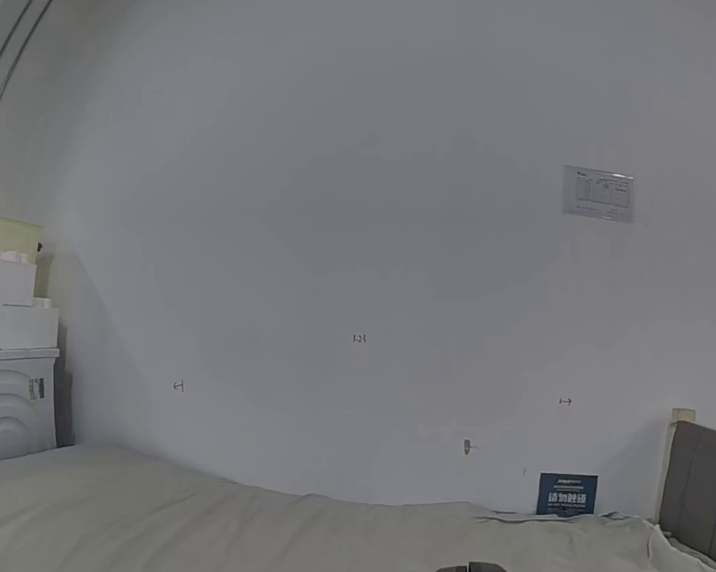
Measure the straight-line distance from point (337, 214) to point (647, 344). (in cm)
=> 100.9
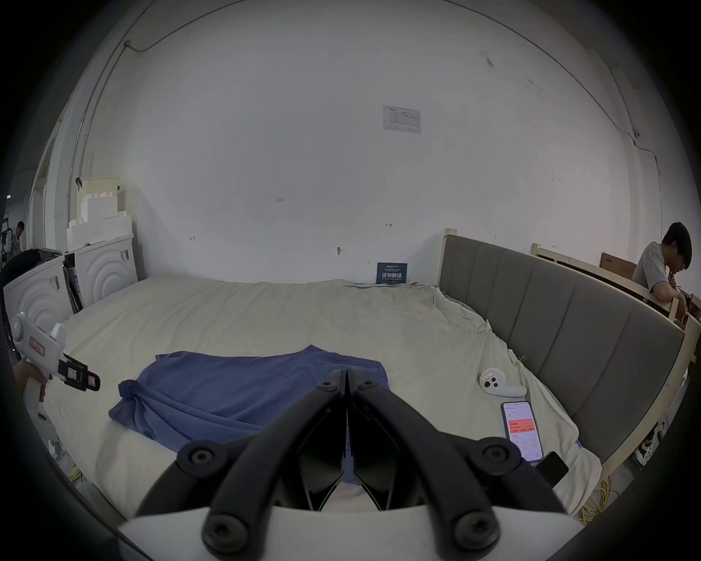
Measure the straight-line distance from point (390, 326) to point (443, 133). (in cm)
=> 112.8
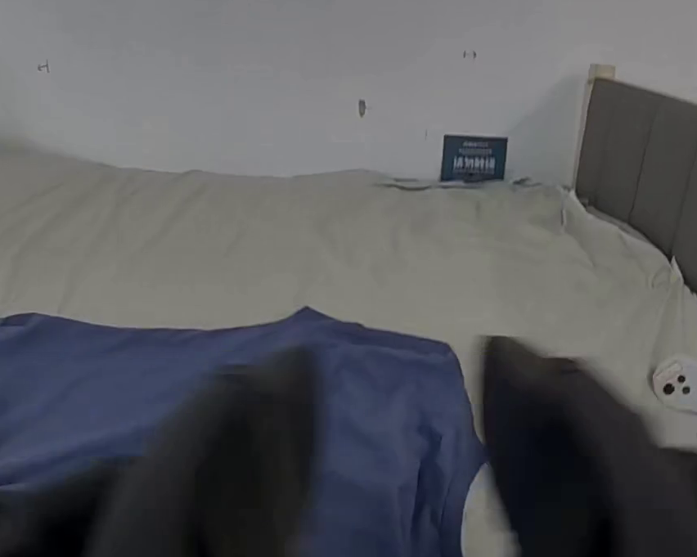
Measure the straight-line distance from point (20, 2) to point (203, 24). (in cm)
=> 65.6
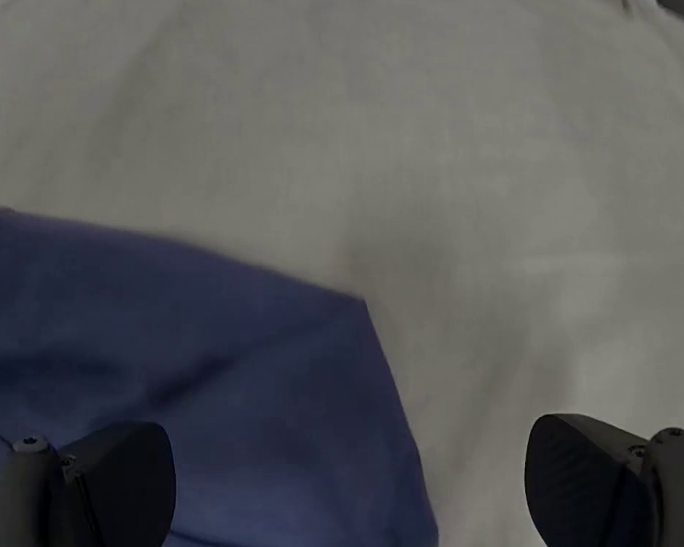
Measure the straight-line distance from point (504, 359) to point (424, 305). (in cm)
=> 4.1
